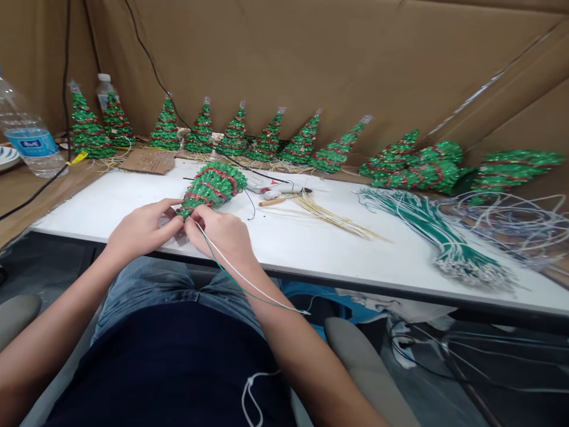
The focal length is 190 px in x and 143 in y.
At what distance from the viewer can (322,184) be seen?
0.574 meters

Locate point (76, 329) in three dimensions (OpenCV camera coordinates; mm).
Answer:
(-229, 186, 144)

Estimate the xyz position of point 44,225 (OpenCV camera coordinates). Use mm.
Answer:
(-330, 23, 158)

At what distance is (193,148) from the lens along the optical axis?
0.539m

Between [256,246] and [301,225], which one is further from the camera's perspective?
[301,225]

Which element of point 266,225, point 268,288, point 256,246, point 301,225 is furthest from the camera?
point 301,225

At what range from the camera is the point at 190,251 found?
0.772ft

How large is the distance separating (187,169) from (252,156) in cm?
24.6

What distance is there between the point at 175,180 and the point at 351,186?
45.8 centimetres

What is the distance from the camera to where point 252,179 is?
44.9 cm

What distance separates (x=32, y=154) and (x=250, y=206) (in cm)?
42.1

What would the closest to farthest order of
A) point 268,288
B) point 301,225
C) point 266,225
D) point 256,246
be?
point 268,288 < point 256,246 < point 266,225 < point 301,225

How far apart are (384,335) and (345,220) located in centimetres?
91.2

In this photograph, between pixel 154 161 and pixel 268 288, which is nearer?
pixel 268 288

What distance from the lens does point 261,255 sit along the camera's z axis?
28.8cm

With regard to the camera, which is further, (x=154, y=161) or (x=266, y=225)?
(x=154, y=161)

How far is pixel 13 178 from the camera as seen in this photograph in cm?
17.7

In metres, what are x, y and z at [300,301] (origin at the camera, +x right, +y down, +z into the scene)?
(0.061, 0.525, 0.968)

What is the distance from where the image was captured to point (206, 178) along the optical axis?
300 mm

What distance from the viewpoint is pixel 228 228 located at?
224mm

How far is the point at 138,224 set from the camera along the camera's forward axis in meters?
0.185

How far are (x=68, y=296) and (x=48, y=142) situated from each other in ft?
1.104

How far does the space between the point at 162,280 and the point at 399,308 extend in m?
0.556
